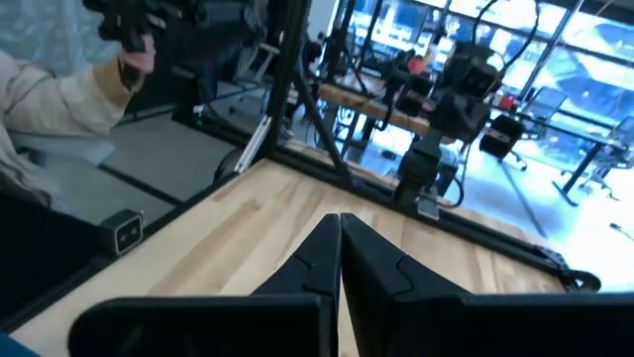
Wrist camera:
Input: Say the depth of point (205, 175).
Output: Approx. 2.30 metres.
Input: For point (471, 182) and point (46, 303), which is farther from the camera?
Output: Point (471, 182).
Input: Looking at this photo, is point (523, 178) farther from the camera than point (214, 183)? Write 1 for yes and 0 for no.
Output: 1
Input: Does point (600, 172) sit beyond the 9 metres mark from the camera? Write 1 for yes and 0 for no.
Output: 0
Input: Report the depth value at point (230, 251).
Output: Approx. 0.50 metres.
